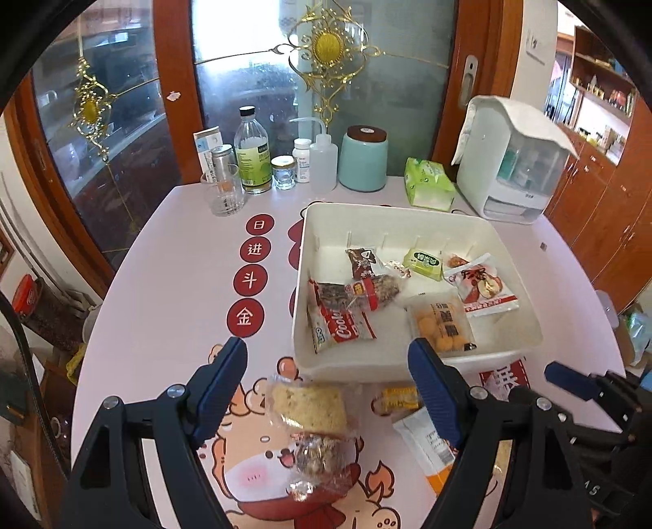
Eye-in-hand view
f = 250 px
how far is it the point at <158, 230> to the point at <355, 132>
(Unit: centimetres) Answer in JSON.
Answer:
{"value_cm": 47.8}
Please report the distance between the lens and the point at <439, 335>. (Unit: centimetres) Answer in JSON.
Answer:
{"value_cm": 27.8}
So how much further back is the point at <110, 272> than the point at <158, 230>, then? (Unit: centimetres) Answer in JSON.
Answer:
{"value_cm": 41.4}
